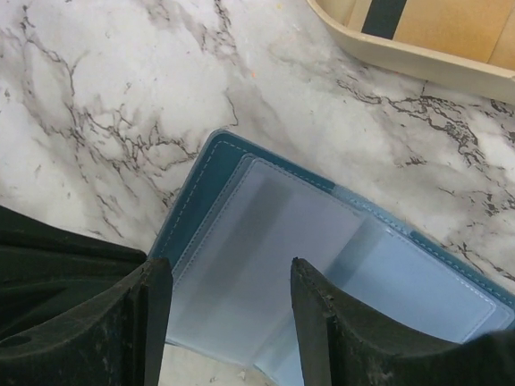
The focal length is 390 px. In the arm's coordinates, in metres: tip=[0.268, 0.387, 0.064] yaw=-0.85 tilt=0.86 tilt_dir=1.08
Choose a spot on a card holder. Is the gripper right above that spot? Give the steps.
Card holder: pixel (260, 213)
Going straight down, the gripper lands at: (238, 261)
Error right in the image ≈ 0.011 m
Error up in the image ≈ 0.020 m
Image right, in the arm's axes = (cos(yaw), sin(yaw)) = (cos(-0.85), sin(-0.85)) = (0.660, -0.751)
Image up, in the arm's axes = (-sin(yaw), cos(yaw)) = (0.751, 0.660)
Move = error right * image right + error up * image up = 0.011 * (0.660, -0.751) + 0.020 * (0.751, 0.660) = (0.022, 0.005) m
Target = tip + move = (0.268, 0.387) + (0.022, 0.005) = (0.290, 0.392) m
Length of the move = sqrt(0.022^2 + 0.005^2) = 0.023 m
Lined up (within 0.02 m)? 0.023 >= 0.02, so no
